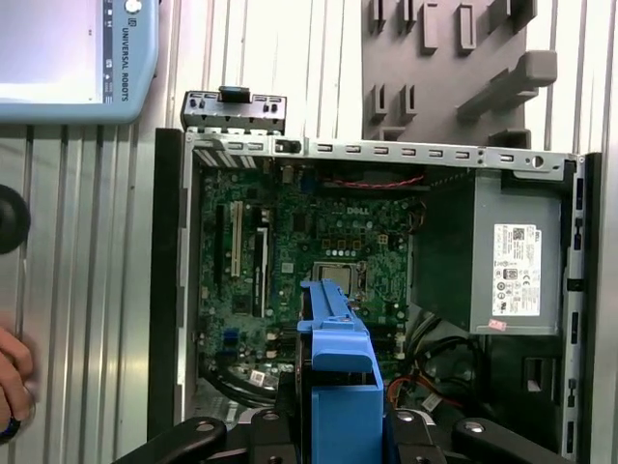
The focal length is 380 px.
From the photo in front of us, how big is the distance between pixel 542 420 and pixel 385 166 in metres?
0.291

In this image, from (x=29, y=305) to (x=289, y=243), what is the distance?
1.032ft

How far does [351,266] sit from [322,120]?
0.181 meters

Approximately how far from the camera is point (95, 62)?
0.415 m

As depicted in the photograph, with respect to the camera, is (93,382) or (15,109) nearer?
(15,109)

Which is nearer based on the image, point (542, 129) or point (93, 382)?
point (93, 382)

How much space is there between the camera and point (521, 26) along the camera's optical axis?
463 mm

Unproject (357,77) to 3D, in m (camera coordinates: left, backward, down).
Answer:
(-0.060, -0.470, -0.196)

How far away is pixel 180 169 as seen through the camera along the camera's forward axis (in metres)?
0.288

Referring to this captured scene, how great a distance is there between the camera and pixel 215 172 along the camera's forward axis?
1.445 feet

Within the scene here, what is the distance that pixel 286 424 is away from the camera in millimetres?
102

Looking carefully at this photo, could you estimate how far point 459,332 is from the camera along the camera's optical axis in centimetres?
47.2

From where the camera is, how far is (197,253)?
42.0 centimetres

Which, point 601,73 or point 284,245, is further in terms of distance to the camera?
point 601,73

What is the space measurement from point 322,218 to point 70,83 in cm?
31.5

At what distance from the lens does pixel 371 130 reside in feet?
1.533

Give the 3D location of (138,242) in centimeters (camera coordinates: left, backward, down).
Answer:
(20.3, -45.2, 0.6)

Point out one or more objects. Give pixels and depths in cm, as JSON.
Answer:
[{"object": "motherboard", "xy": [291, 262], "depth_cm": 44.7}]
